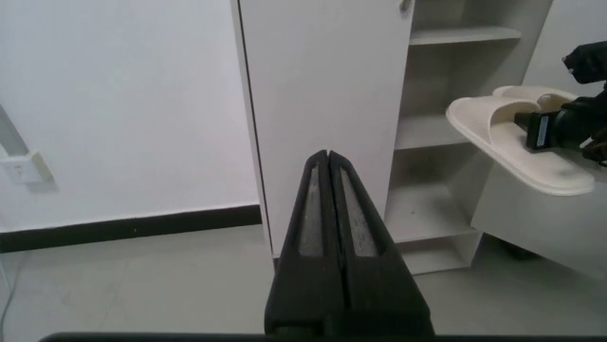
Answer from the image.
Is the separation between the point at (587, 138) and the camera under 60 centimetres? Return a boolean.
true
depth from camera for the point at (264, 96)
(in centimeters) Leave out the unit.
41.9
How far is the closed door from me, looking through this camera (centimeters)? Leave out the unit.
42.6
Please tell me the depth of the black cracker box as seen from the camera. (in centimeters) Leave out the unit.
not visible
